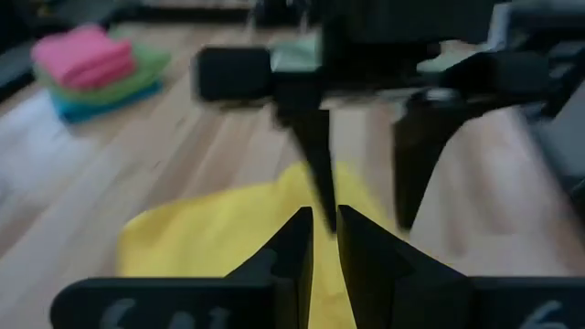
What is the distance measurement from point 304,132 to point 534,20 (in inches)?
23.23

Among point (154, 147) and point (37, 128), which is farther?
point (37, 128)

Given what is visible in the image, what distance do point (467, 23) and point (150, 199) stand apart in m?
0.29

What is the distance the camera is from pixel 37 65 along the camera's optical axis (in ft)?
1.35

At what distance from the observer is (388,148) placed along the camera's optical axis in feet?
1.10

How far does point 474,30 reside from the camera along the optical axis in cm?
11.3

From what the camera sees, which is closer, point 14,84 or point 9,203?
point 9,203

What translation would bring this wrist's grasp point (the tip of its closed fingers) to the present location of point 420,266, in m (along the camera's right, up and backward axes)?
(0.016, -0.002, 0.048)

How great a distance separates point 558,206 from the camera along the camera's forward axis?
0.888ft

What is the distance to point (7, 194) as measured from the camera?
0.31 metres

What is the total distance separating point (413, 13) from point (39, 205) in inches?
14.57

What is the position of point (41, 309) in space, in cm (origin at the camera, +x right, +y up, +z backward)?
(-19.5, -10.9, -22.5)

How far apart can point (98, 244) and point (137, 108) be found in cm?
21.9

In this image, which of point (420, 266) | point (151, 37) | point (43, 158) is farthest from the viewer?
point (151, 37)

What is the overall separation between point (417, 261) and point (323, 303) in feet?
0.58

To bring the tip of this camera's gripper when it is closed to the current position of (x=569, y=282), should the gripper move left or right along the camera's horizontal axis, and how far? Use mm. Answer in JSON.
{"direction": "right", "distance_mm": 22}

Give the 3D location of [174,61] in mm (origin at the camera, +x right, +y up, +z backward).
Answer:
(-211, 184, -512)

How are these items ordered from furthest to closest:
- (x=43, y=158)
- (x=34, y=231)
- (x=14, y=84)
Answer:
(x=14, y=84), (x=43, y=158), (x=34, y=231)

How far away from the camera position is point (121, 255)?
10.03 inches

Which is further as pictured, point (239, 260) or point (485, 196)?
point (485, 196)

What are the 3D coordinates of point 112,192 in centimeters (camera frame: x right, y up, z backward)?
(-19.0, -2.6, -30.6)

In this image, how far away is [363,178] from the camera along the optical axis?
30.5 cm

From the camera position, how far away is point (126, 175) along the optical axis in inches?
12.67

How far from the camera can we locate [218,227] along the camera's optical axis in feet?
0.89

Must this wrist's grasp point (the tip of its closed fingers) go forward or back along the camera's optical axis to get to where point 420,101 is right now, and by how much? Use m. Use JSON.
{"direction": "forward", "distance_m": 0.063}

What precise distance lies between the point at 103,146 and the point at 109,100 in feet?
0.25

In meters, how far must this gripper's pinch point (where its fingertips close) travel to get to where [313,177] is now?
0.06
